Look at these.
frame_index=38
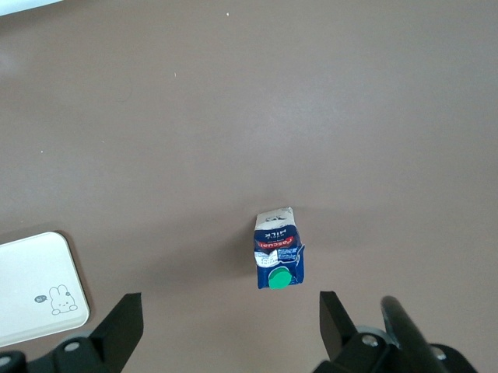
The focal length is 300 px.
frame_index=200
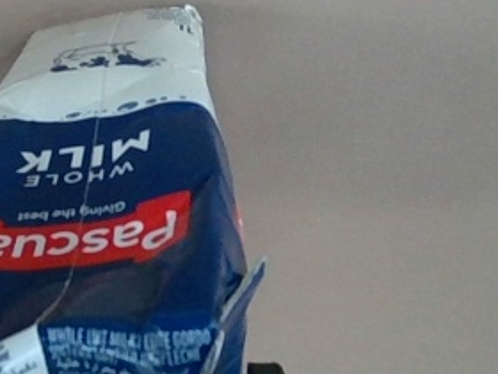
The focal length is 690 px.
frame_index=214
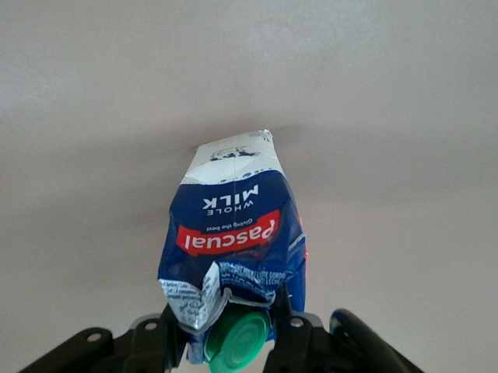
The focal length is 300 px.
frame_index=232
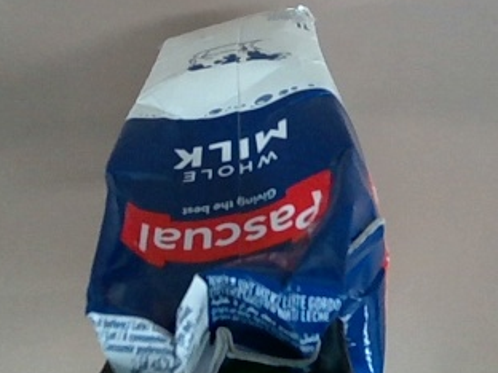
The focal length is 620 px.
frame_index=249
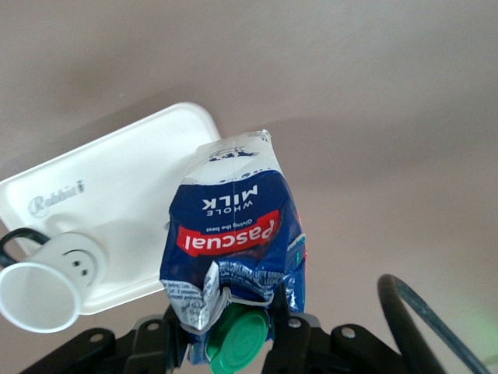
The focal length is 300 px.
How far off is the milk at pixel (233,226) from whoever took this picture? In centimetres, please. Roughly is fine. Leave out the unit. 16
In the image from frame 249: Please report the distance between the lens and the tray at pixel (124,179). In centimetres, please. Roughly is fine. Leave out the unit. 38
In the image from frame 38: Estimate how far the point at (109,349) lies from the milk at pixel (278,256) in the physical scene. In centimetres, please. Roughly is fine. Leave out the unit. 33
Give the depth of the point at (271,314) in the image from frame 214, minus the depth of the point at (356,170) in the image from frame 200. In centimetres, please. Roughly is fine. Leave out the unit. -20
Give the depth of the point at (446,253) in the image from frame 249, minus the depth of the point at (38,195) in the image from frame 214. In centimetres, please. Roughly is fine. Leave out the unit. 6
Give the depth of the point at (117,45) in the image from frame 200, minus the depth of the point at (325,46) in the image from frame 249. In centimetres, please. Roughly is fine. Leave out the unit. -10
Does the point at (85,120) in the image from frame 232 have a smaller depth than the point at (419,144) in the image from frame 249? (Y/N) N
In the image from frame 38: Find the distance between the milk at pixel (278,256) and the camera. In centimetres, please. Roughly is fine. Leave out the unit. 43
